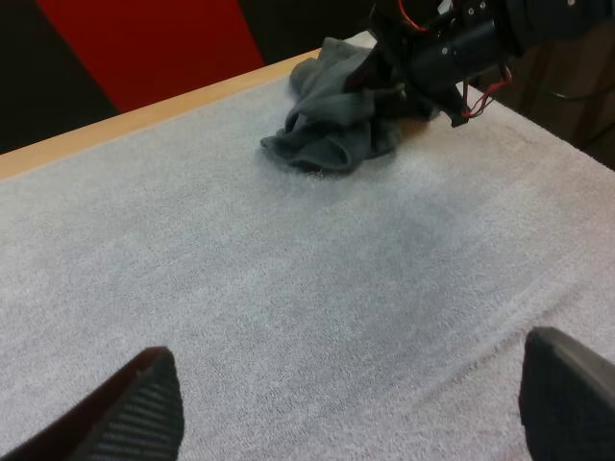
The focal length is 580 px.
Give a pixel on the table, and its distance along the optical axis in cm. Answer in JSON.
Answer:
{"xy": [144, 115], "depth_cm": 70.6}

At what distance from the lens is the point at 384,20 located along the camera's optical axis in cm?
47.2

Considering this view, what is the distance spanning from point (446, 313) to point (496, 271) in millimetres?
80

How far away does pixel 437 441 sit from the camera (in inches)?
16.99

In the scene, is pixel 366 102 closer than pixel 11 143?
Yes

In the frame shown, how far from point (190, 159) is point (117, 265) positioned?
0.563 ft

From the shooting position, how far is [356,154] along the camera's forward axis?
0.63 meters

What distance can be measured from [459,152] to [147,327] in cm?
42.6

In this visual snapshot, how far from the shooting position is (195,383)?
1.474 feet

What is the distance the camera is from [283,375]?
462 mm

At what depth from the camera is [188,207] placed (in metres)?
0.60

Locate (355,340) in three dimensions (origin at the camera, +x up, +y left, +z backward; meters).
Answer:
(-0.084, -0.028, -0.492)

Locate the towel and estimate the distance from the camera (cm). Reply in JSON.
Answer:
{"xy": [331, 130], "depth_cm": 60.7}

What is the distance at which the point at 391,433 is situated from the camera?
433 millimetres

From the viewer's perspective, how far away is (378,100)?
1.939 feet

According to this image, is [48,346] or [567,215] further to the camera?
[567,215]

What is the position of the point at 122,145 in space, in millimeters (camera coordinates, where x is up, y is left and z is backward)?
(107, 223, -661)

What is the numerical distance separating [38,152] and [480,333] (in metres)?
0.49
